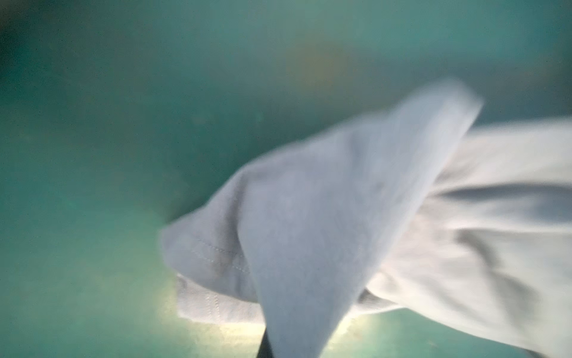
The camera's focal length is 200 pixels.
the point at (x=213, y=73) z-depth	15 cm
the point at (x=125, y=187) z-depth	15 cm
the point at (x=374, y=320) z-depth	19 cm
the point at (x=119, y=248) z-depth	15 cm
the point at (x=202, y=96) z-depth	15 cm
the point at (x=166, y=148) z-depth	15 cm
